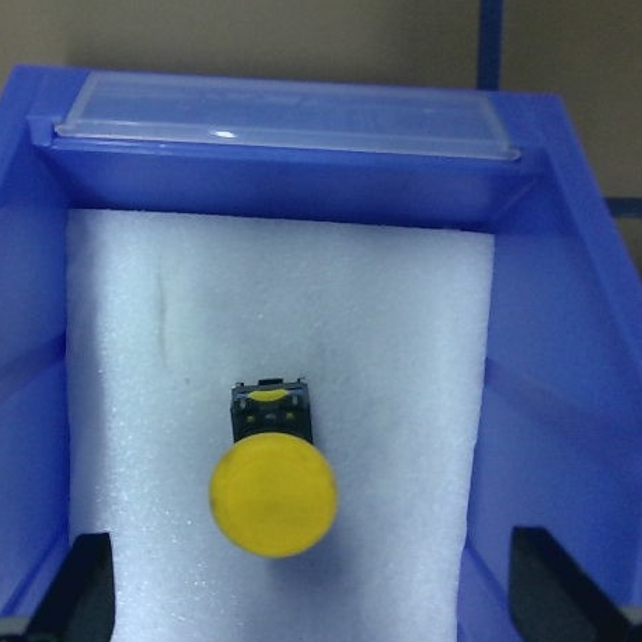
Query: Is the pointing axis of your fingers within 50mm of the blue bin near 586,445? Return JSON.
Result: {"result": false}
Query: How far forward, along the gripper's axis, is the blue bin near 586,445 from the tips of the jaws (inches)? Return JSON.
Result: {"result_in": 1.3}
